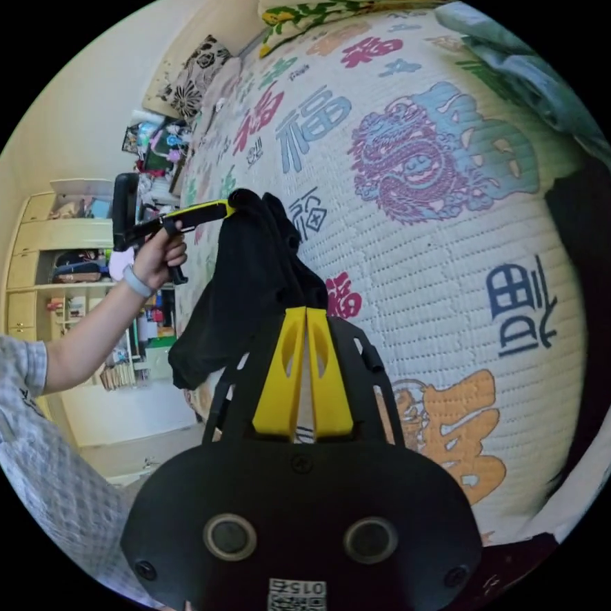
### Determine whether the point at column 173, row 263 is positioned farther from the camera than the point at column 436, row 365.
Yes

### Camera-to-point at column 468, row 223 range, in centimetres?
10.1 centimeters

### Based on this photo, what's the distance between the point at column 435, row 398 and the point at column 374, row 417, in centimetres?
9.8 centimeters

### Is the point at column 374, row 417 nearer the camera than the point at column 435, row 398, or is it the reverse?
The point at column 374, row 417

